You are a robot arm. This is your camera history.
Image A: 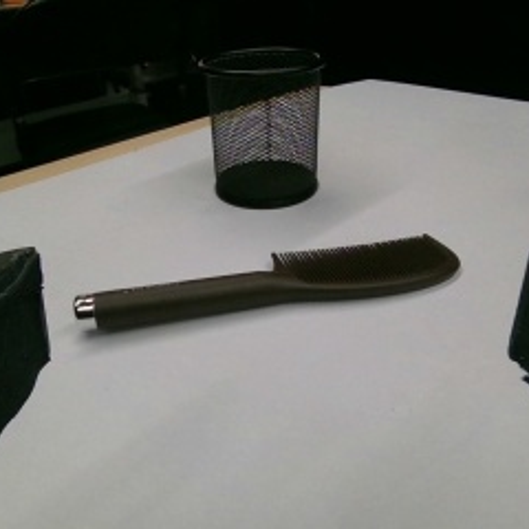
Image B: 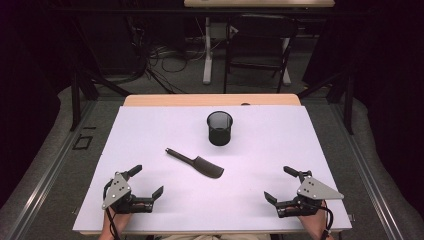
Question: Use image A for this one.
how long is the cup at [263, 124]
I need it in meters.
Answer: My estimate is 0.123 meters.

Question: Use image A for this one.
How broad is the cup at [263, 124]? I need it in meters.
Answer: I'd put it at 0.076 meters.

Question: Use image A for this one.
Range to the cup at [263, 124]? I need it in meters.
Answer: It's roughly 0.322 meters from the lens.

